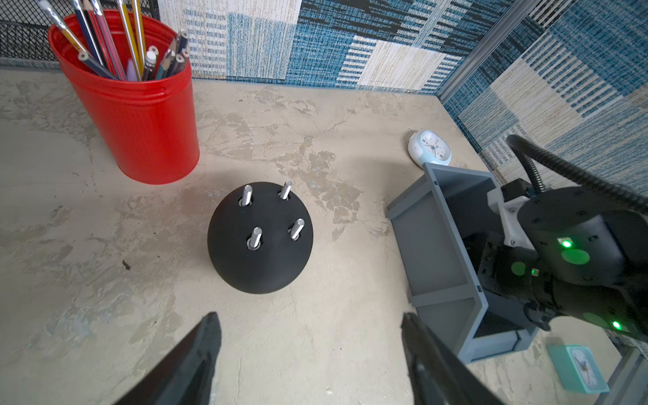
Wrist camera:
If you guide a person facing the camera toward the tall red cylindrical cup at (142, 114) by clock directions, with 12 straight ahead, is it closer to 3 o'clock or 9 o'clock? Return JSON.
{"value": "3 o'clock"}
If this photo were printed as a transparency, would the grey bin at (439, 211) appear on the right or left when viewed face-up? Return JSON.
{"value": "right"}
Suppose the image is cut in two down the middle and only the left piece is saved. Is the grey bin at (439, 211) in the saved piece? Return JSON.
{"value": "no"}
